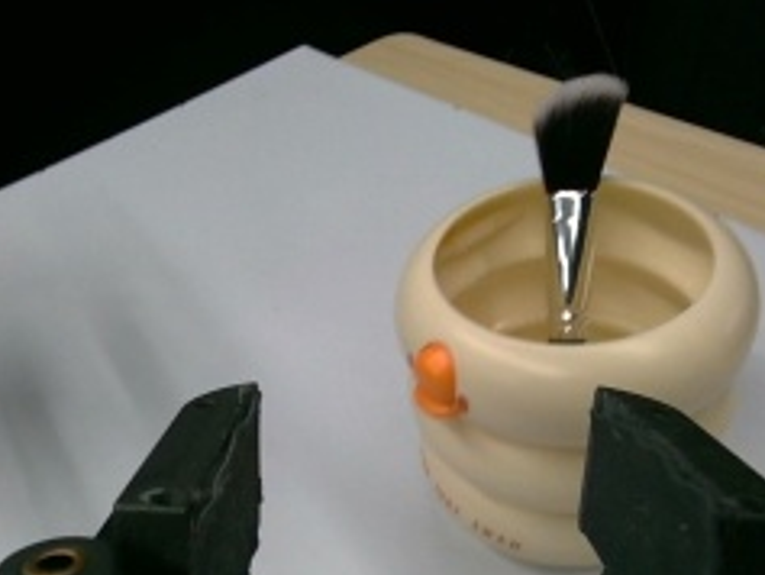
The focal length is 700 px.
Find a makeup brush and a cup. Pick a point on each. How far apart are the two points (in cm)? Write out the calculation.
Makeup brush: pixel (576, 117), depth ≈ 21.2 cm
Cup: pixel (505, 386), depth ≈ 18.2 cm
Offset in the image plane ≈ 8.6 cm
Depth offset = 21.2 - 18.2 = 3.0 cm
Straight-line distance = sqrt(offset in the image plane^2 + depth offset^2) = sqrt(8.6^2 + 3.0^2) = 9.1 cm
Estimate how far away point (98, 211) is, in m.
0.483
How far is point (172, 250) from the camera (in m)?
0.432
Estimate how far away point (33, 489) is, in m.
0.318
